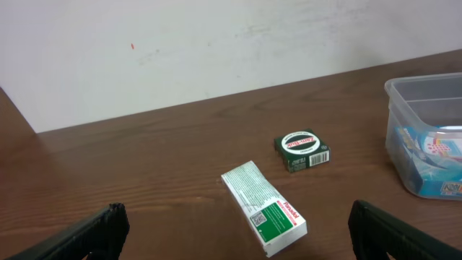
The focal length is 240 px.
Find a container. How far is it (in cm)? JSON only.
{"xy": [424, 131], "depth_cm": 21.9}
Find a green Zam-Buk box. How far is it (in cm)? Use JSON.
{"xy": [304, 151], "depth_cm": 33.5}
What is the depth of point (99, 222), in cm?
7.7
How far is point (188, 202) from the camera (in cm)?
32.8
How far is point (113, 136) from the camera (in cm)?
54.5
